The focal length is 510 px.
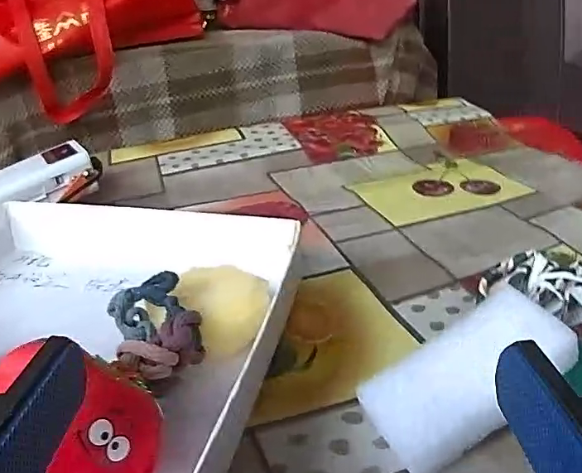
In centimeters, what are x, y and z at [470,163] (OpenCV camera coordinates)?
(19.2, -7.7, 51.8)

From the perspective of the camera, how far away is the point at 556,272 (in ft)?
0.838

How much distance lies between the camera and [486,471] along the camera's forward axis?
185 millimetres

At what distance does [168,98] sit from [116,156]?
0.625ft

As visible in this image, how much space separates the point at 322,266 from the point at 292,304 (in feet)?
0.159

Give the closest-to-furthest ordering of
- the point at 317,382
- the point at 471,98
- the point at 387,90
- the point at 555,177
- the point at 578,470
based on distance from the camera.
the point at 578,470, the point at 317,382, the point at 555,177, the point at 387,90, the point at 471,98

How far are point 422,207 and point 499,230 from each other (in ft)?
0.244

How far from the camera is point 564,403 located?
0.080 m

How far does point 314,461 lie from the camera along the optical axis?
0.199 m

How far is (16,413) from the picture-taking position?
0.079 metres

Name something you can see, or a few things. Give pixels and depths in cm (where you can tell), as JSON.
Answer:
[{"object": "pale yellow pom-pom", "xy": [223, 300], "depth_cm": 26.1}, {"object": "white tray", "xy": [165, 221], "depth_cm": 33.5}, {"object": "white sponge block", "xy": [463, 371], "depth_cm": 19.7}, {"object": "red tote bag", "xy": [66, 15], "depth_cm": 60.4}, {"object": "knotted grey-and-mauve fabric ring", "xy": [156, 324]}, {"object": "black-and-white patterned scrunchie", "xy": [545, 275], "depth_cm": 25.6}]

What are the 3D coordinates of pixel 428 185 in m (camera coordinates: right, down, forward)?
(0.130, -0.047, 0.468)

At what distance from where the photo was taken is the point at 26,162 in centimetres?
44.0

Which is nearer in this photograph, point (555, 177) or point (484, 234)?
point (484, 234)

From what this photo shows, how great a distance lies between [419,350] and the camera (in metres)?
0.216

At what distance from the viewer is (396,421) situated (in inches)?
7.56

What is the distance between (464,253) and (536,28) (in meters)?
0.687

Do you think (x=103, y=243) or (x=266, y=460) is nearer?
(x=266, y=460)
